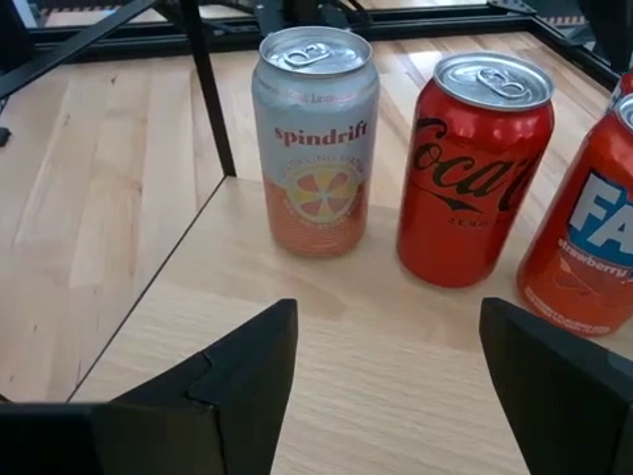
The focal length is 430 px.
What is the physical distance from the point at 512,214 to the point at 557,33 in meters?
0.56

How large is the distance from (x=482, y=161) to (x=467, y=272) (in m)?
0.08

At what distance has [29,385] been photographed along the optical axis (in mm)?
272

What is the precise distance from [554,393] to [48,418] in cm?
7.3

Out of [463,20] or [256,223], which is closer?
[256,223]

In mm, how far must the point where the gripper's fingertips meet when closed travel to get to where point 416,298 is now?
152

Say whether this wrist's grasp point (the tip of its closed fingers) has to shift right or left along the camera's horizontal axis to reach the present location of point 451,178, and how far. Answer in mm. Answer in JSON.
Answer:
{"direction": "right", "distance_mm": 43}

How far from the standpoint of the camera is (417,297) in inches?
10.00

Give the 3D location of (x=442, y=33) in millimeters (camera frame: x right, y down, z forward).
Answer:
(194, -314, 644)

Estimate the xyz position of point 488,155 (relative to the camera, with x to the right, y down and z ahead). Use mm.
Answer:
(75, -36, 182)

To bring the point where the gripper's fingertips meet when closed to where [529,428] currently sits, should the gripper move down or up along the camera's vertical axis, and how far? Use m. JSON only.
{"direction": "down", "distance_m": 0.018}

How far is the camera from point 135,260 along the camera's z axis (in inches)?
13.39

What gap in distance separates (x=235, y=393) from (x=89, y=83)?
57.8 centimetres

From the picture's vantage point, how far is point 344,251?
0.895 feet

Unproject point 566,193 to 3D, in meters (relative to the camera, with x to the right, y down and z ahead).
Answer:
(0.121, -0.021, 0.196)

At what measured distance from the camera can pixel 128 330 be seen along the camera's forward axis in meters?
0.24

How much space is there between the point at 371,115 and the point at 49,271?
0.888ft

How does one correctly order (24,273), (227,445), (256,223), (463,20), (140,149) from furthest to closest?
1. (463,20)
2. (140,149)
3. (24,273)
4. (256,223)
5. (227,445)

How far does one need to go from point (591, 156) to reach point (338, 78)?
0.12 metres

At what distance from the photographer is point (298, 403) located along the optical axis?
0.21m

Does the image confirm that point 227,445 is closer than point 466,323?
Yes

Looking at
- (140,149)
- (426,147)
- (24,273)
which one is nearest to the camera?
(426,147)

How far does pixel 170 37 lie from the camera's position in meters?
0.59

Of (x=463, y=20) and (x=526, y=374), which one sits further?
(x=463, y=20)

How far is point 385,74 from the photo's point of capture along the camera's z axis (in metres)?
0.55

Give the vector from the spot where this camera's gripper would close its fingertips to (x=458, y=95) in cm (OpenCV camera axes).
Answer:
(4.0, -8.0, 7.1)

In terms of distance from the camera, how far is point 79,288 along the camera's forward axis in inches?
12.74
